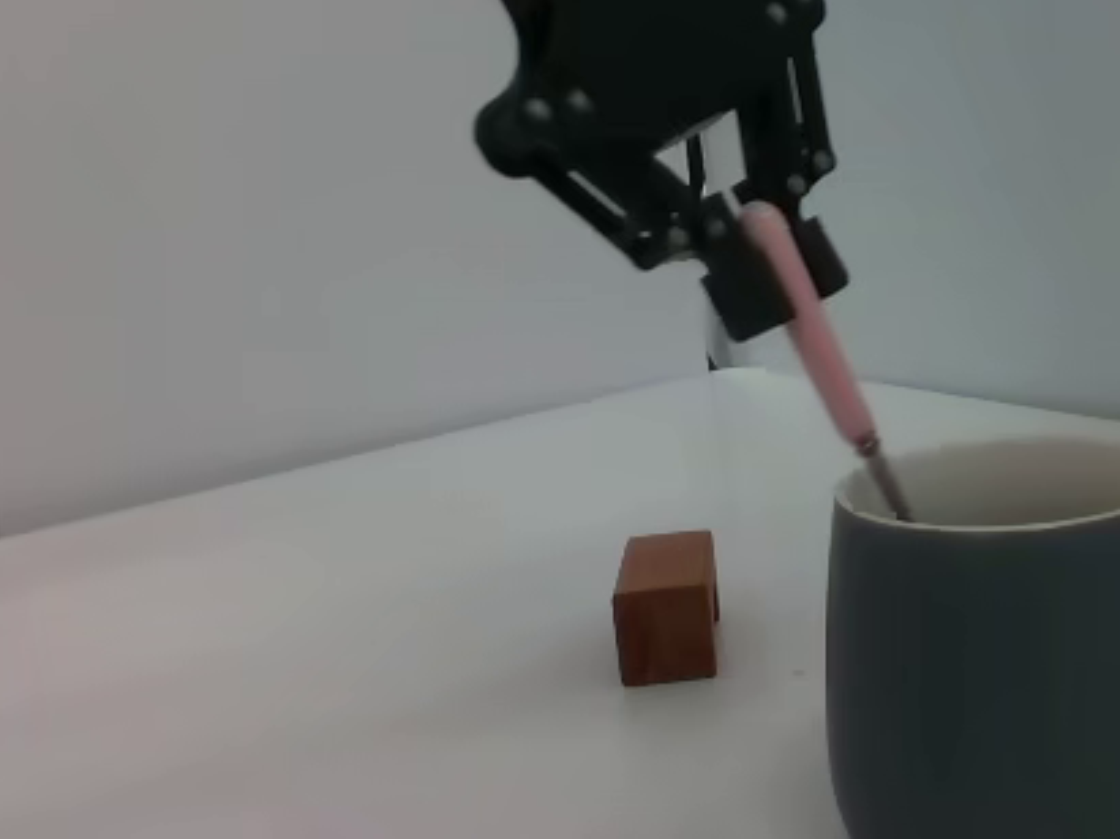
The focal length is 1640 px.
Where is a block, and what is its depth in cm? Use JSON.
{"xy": [666, 592], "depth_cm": 49.8}
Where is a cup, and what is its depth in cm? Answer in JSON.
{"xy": [1053, 646], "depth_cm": 31.7}
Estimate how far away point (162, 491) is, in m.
0.83
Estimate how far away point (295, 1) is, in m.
0.87
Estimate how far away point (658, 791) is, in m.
0.43
